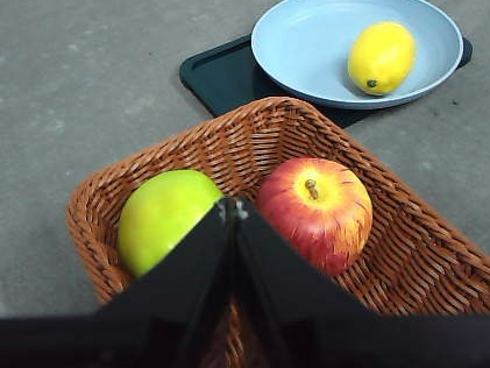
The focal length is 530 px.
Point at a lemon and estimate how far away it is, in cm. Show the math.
Pixel: (382, 54)
Opposite edges: (359, 86), (404, 27)
Span in pixels = sqrt((404 - 359)^2 + (86 - 27)^2) = 74 px
Physical span: about 6.8 cm
Depth = focal length * physical span / span in pixels = 530 * 6.8 / 74 = 48.7 cm
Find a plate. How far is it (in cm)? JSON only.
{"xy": [305, 37], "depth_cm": 57.0}
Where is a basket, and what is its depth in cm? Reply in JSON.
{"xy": [416, 267], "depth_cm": 33.0}
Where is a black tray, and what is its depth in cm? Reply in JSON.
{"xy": [225, 77], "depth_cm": 53.3}
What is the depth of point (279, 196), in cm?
32.3
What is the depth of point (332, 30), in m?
0.578
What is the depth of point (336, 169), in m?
0.336
